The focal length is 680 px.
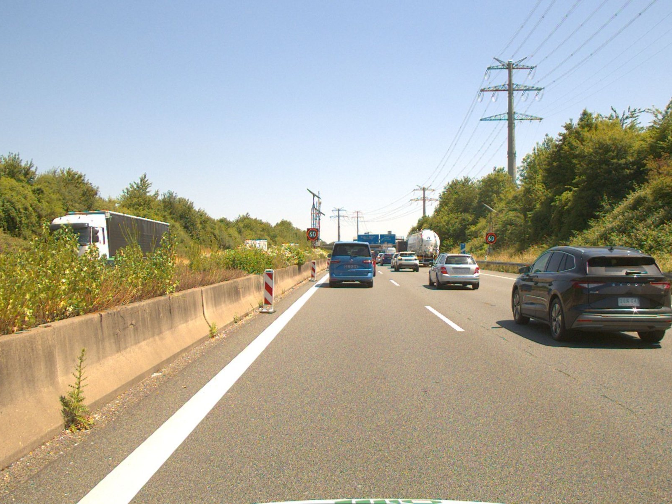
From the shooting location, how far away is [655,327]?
1077 centimetres

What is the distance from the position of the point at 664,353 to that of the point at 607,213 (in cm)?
4109

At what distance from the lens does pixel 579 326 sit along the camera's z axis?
11.0 m

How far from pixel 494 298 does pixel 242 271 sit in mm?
8654

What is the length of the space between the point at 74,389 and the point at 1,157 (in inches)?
2516

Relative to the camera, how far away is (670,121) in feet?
181

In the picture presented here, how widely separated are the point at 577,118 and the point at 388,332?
58343 mm

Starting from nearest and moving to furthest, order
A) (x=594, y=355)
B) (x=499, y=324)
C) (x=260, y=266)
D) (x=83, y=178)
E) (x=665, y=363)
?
1. (x=665, y=363)
2. (x=594, y=355)
3. (x=499, y=324)
4. (x=260, y=266)
5. (x=83, y=178)

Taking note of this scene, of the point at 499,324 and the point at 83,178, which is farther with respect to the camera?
the point at 83,178

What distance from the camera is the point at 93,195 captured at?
73136 millimetres

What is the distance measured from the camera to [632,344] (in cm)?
1120

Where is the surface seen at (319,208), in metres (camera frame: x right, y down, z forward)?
(-1.71, -4.30, 70.13)

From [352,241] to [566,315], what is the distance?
57.5 ft

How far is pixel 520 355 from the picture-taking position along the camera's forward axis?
10.1m

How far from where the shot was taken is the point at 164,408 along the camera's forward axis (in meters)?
6.58

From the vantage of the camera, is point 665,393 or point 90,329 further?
point 665,393

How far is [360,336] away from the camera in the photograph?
12210mm

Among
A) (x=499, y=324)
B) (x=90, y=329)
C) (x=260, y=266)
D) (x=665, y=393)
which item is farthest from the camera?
(x=260, y=266)

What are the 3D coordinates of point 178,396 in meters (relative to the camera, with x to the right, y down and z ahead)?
(-1.63, 1.43, 7.08)

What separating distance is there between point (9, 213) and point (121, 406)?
2081 inches

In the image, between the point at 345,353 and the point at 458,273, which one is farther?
the point at 458,273

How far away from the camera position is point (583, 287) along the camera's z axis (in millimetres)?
10870

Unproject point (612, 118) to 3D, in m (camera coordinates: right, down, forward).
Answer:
(28.68, -13.22, 69.59)
